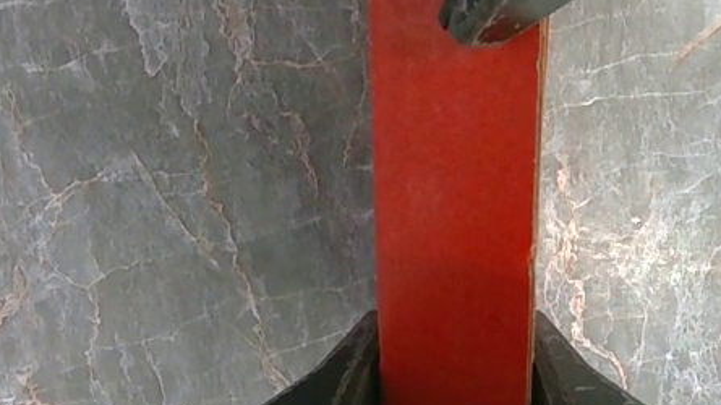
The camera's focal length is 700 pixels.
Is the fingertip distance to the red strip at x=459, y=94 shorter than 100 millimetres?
Yes.
